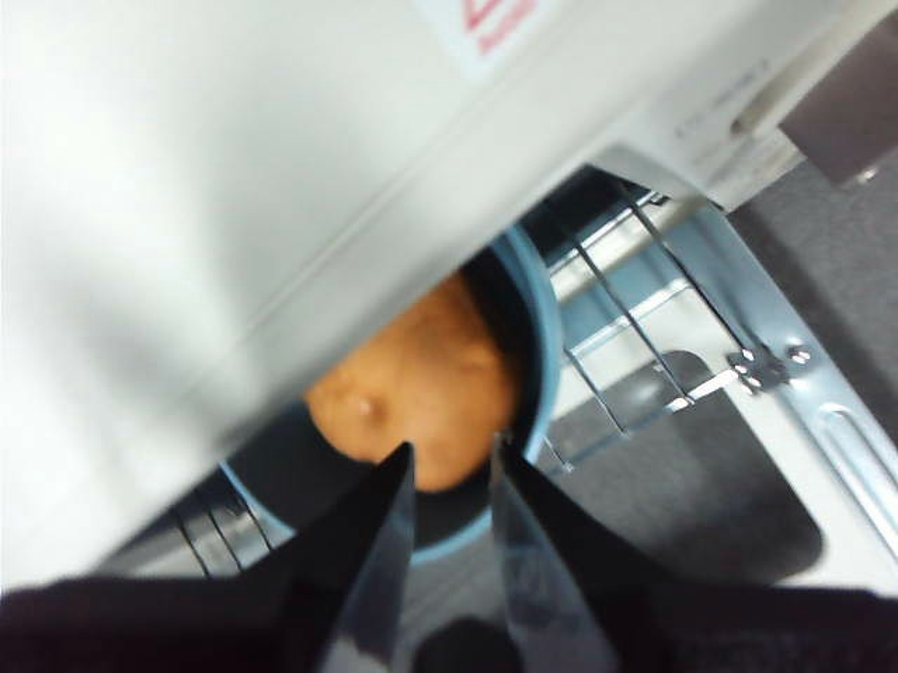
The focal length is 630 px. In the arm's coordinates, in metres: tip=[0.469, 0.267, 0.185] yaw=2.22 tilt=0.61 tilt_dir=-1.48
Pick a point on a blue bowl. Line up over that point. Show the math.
Blue bowl: pixel (545, 337)
Going straight down, the gripper lands at: (523, 429)
Error right in the picture ≈ 0.005 m
Error up in the picture ≈ 0.025 m
Picture right, in the arm's axes = (cos(yaw), sin(yaw)) = (cos(2.22), sin(2.22)) = (-0.605, 0.797)
Picture up, in the arm's axes = (-sin(yaw), cos(yaw)) = (-0.797, -0.605)
Move = error right × picture right + error up × picture up = 0.005 × (-0.605, 0.797) + 0.025 × (-0.797, -0.605) = (-0.023, -0.011) m
New position = tip + move = (0.469, 0.267) + (-0.023, -0.011) = (0.446, 0.256) m
Length of the move = √((-0.023)² + (-0.011)²) = 0.025 m
Lined up before moving (within 0.02 m)? 0.025 ≥ 0.02, so no
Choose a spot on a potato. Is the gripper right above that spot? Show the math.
Potato: pixel (421, 384)
Going straight down, the gripper lands at: (523, 429)
Error right in the picture ≈ -0.026 m
Error up in the picture ≈ 0.011 m
Picture right, in the arm's axes = (cos(yaw), sin(yaw)) = (cos(2.22), sin(2.22)) = (-0.605, 0.797)
Picture up, in the arm's axes = (-sin(yaw), cos(yaw)) = (-0.797, -0.605)
Move = error right × picture right + error up × picture up = -0.026 × (-0.605, 0.797) + 0.011 × (-0.797, -0.605) = (0.007, -0.027) m
New position = tip + move = (0.469, 0.267) + (0.007, -0.027) = (0.476, 0.240) m
Length of the move = √(0.007² + (-0.027)²) = 0.028 m
Lined up (within 0.02 m)? 0.028 ≥ 0.02, so no
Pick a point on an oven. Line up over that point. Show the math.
Oven: pixel (211, 182)
Going straight down, the gripper lands at: (523, 429)
Error right in the picture ≈ -0.014 m
Error up in the picture ≈ 0.051 m
Picture right, in the arm's axes = (cos(yaw), sin(yaw)) = (cos(2.22), sin(2.22)) = (-0.605, 0.797)
Picture up, in the arm's axes = (-sin(yaw), cos(yaw)) = (-0.797, -0.605)
Move = error right × picture right + error up × picture up = -0.014 × (-0.605, 0.797) + 0.051 × (-0.797, -0.605) = (-0.032, -0.042) m
New position = tip + move = (0.469, 0.267) + (-0.032, -0.042) = (0.437, 0.225) m
Length of the move = √((-0.032)² + (-0.042)²) = 0.053 m
Lined up before moving (within 0.02 m)? 0.053 ≥ 0.02, so no
